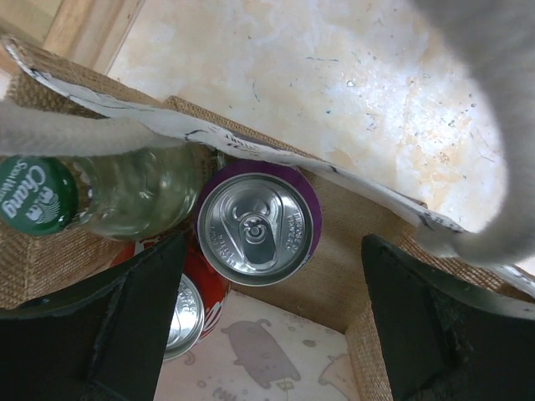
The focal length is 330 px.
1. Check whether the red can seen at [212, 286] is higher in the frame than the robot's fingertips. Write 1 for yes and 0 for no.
0
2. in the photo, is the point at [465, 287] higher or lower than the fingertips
lower
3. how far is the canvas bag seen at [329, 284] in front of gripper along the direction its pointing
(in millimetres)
41 millimetres
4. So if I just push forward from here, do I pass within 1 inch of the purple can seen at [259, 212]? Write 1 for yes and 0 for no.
1
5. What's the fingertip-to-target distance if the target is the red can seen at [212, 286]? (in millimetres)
42 millimetres
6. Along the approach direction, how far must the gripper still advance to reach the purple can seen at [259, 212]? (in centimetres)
1.1 centimetres
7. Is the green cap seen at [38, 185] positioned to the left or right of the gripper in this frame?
left
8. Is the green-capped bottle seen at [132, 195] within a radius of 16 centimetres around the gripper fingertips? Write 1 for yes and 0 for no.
1
